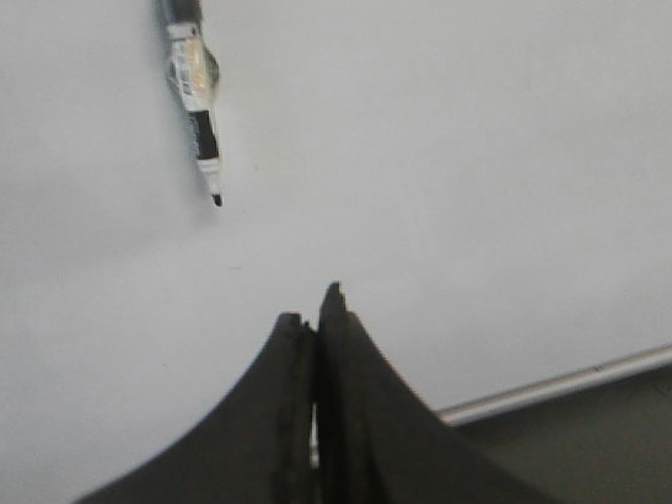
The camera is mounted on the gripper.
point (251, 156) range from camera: 38 cm
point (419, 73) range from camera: 38 cm
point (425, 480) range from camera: 7 cm
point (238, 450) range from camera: 7 cm
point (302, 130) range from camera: 38 cm
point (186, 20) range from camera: 32 cm
